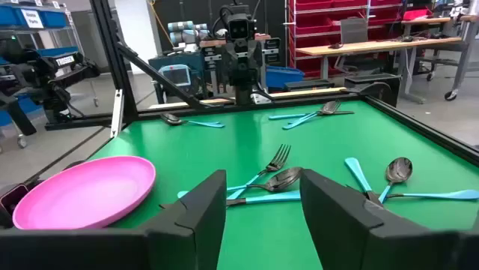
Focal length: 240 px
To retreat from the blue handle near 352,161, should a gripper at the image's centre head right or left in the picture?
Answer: left
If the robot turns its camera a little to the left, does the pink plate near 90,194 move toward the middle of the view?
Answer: yes
